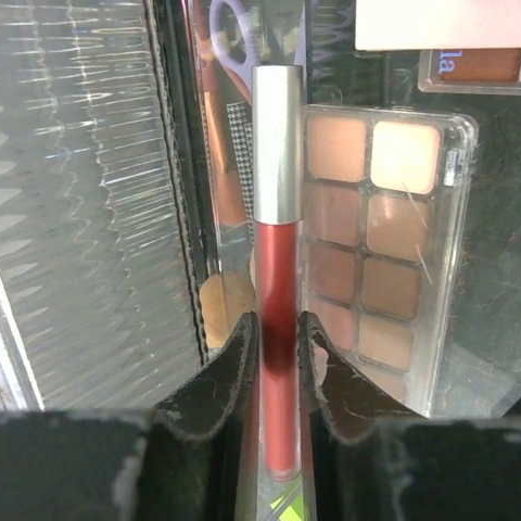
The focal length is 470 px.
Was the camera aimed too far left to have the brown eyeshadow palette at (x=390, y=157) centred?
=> yes
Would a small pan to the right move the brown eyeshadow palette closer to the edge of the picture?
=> no
